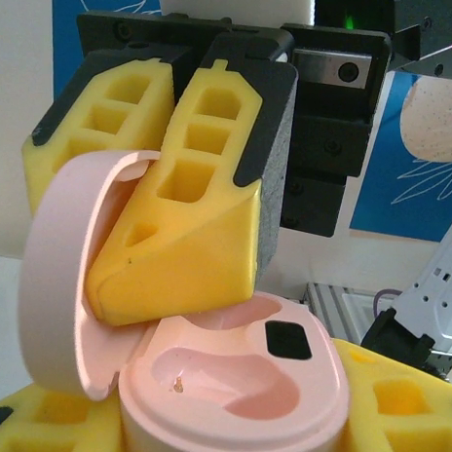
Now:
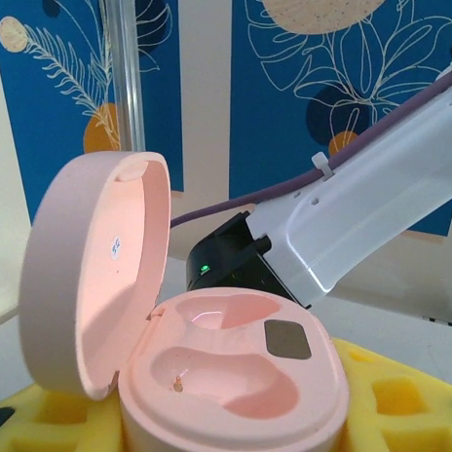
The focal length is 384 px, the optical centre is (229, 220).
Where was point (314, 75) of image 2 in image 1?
hidden
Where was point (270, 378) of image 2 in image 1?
moved
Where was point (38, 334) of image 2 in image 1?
on the gripper
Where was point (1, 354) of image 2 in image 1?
out of view
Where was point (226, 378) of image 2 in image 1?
moved
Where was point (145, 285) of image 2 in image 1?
moved
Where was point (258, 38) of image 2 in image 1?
out of view
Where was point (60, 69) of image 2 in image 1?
out of view
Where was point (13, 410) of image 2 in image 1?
on the gripper
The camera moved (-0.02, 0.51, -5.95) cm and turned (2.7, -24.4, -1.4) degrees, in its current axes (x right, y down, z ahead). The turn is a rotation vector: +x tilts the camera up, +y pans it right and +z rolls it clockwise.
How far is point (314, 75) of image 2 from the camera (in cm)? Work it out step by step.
In image 1: hidden, so can't triangulate
Depth by eye ≈ 66.3 cm
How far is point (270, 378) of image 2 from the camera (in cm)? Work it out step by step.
In image 1: it moved, so can't triangulate
Depth by eye ≈ 6.8 cm
